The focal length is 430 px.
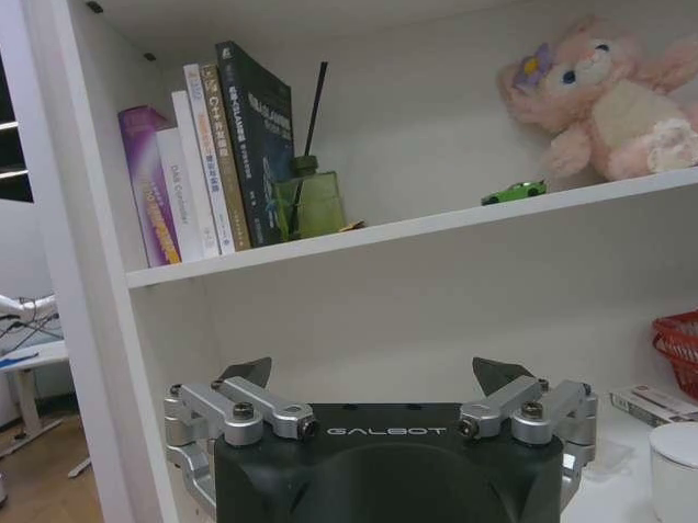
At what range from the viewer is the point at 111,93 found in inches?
21.17

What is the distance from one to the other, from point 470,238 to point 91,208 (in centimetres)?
64.3

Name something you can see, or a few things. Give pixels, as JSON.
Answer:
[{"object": "tiny green toy car", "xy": [514, 194]}]

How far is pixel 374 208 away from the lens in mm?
722

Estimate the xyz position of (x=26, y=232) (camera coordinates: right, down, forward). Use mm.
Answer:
(-2998, -265, 4002)

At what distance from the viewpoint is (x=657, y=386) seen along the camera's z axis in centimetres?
70.4

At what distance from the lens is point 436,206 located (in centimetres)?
71.8

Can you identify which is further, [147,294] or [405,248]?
[405,248]

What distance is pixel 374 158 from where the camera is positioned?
0.718m

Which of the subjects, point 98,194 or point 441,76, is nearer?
point 98,194

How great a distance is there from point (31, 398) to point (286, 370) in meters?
3.510

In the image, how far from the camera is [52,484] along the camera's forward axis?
246.5 centimetres

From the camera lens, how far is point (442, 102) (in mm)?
711

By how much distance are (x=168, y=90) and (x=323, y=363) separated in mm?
522

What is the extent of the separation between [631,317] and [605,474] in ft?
1.014

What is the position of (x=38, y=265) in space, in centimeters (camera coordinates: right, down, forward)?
(-290.9, 4.2, 403.1)

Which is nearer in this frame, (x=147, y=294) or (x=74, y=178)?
(x=147, y=294)

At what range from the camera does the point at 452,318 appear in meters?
0.724
